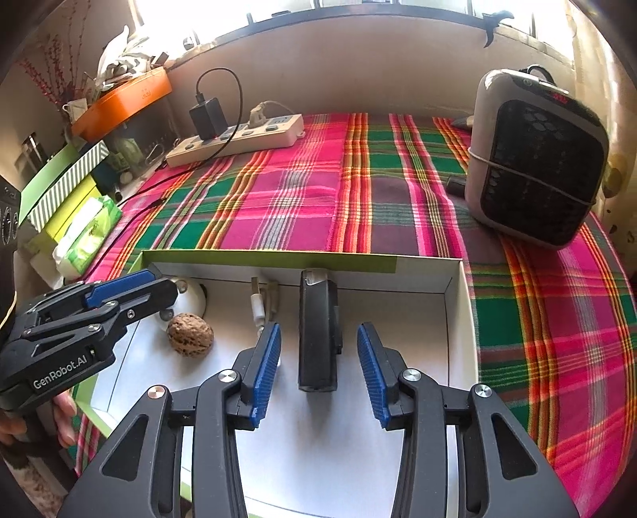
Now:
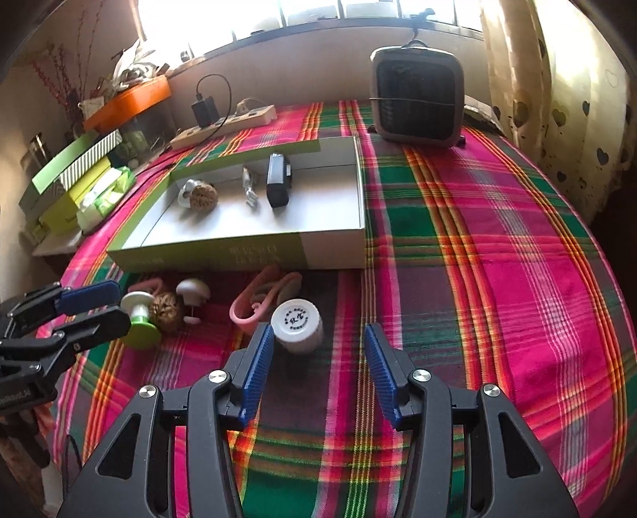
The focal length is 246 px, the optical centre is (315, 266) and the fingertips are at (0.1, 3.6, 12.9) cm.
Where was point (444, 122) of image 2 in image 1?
[566, 222]
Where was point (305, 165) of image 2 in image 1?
[365, 286]
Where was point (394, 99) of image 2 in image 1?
[512, 171]
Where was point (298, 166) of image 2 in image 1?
[352, 285]
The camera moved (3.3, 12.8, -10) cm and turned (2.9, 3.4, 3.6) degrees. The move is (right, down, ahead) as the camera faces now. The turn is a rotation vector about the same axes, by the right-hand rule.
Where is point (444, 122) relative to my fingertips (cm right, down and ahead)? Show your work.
In image 1: (566, 222)
Lens distortion: too large to triangulate
Estimated depth ≈ 22.2 cm
Right of the camera ≈ 15.0 cm
Down from the camera ≈ -16.8 cm
From the fingertips = (right, down, depth) - fingertips = (15.0, -16.8, 22.2) - (0.1, 3.6, 12.9) = (14.9, -20.4, 9.3) cm
Between the fingers? no
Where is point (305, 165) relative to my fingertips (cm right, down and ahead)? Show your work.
In image 1: (365, 286)
Lens distortion: small
Corrected for the turn = (365, 286) rotated by (-2.9, -3.4, -3.6) degrees = (352, 296)
Disparity in y = 296 - 165 = 131 px
Pixels from centre = 296 - 266 = 30 px
Depth = (focal length * move down - pixels from centre * move ahead) / disparity = (246 * 12.8 - 30 * (-10)) / 131 = (3148.8 - (-300)) / 131 = 3448.8 / 131 = 26.3 cm
Right of the camera ≈ -1.2 cm
Down from the camera ≈ -11.4 cm
From the fingertips = (right, down, depth) - fingertips = (-1.2, -11.4, 26.3) - (0.1, 3.6, 12.9) = (-1.3, -15.0, 13.4) cm
Between the fingers? no
